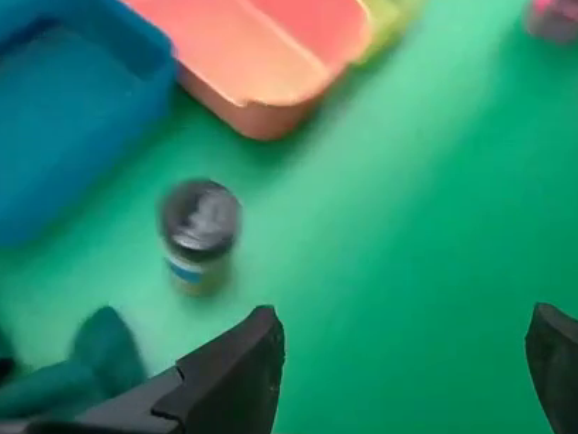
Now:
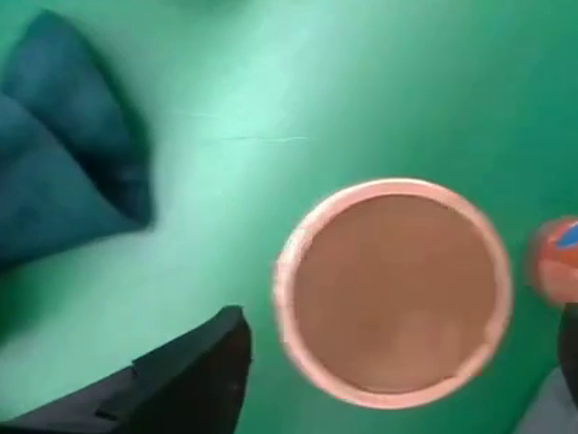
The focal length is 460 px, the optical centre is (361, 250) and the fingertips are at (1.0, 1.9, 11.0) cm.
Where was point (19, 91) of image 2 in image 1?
[86, 359]
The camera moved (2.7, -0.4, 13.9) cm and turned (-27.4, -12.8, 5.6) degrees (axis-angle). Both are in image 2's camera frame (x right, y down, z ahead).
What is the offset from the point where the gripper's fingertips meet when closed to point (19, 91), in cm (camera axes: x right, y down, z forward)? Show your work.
Match in image 1: (86, 359)
Lens distortion: small
Without the rotation = (86, 359) rotated by (27.4, 12.8, -5.6) degrees = (213, 154)
Disparity in x = 213 − 19 = 194 px
Pixels from centre = 213 − 361 = -148 px
Depth = (focal length × move right − pixels from centre × move ahead) ÷ disparity = (460 × 2.7 − (-148) × 13.9) ÷ 194 = (1242 − (-2057.2)) ÷ 194 = 3299.2 ÷ 194 = 17.0 cm
Right of the camera ≈ -12.9 cm
Down from the camera ≈ -6.0 cm
From the fingertips = (right, down, depth) − fingertips = (-12.9, -6.0, 17.0) − (1.0, 1.9, 11.0) = (-13.9, -7.9, 6.0) cm
Would closing now pinch that exact spot? no
